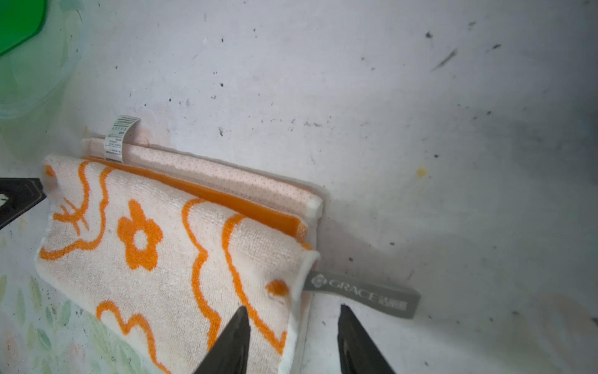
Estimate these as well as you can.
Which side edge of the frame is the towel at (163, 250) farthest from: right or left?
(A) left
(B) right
B
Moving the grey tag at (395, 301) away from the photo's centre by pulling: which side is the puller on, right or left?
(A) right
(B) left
A
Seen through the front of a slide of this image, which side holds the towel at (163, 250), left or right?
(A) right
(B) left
B
